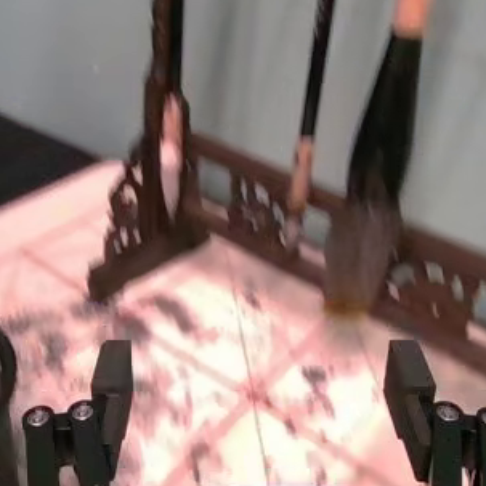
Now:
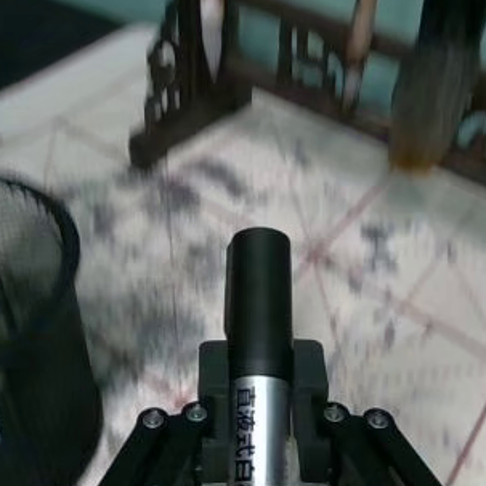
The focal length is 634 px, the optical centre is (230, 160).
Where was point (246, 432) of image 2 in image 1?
out of view
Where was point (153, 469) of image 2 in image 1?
on the gripper
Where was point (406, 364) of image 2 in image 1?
out of view
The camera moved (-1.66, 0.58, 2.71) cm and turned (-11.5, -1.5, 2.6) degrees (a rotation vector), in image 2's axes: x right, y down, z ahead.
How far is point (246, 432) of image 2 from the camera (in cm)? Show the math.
Same point in image 1: out of view, so can't triangulate
Depth by eye ≈ 15.1 cm
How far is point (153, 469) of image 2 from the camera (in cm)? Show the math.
Same point in image 1: it moves with the camera, so can't triangulate
Depth by eye ≈ 13.1 cm
